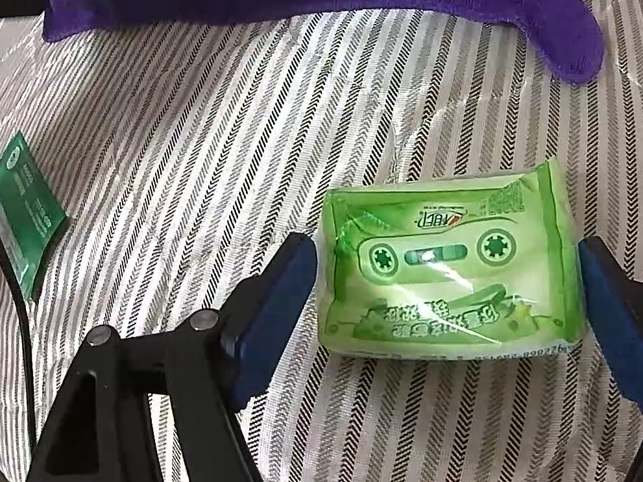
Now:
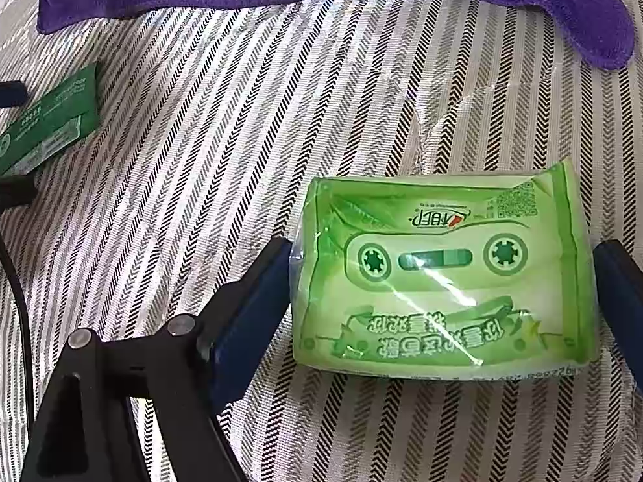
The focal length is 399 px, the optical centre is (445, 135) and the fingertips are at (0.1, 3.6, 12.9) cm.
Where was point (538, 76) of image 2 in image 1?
[508, 90]
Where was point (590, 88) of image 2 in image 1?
[558, 101]
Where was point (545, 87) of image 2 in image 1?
[514, 101]
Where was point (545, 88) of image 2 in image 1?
[514, 102]
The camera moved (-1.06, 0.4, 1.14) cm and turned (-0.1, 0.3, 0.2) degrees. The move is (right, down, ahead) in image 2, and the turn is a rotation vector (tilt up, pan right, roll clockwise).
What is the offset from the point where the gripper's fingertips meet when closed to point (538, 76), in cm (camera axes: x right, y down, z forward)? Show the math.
In image 1: (508, 90)
Lens distortion: small
With the camera's turn undone = (508, 90) rotated by (0.1, -0.3, -0.2) degrees = (506, 89)
Shift in x = 506 - 538 = -32 px
Pixels from centre = 506 - 445 = 61 px
Depth = (focal length * move right - pixels from centre * move ahead) / shift = (399 * (-1.06) - 61 * 1.14) / (-32) = (-422.94 - 69.54) / (-32) = -492.48 / (-32) = 15.4 cm
Right of the camera = (x - centre x) * depth / focal length = (538 - 445) * 15.4 / 399 = 3.6 cm
Down from the camera = (y - centre y) * depth / focal length = (76 - 135) * 15.4 / 399 = -2.3 cm
From the fingertips = (right, down, depth) - fingertips = (3.6, -2.3, 15.4) - (0.1, 3.6, 12.9) = (3.5, -5.9, 2.5) cm
Is that point where the fingertips would close? no
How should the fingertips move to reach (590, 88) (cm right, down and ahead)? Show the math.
In image 1: (558, 101)
Lens distortion: too large to triangulate
Estimated depth ≈ 14.3 cm
Right of the camera ≈ 5.5 cm
Down from the camera ≈ -1.8 cm
From the fingertips = (right, down, depth) - fingertips = (5.5, -1.8, 14.3) - (0.1, 3.6, 12.9) = (5.4, -5.4, 1.4) cm
Is that point where the fingertips would close? no
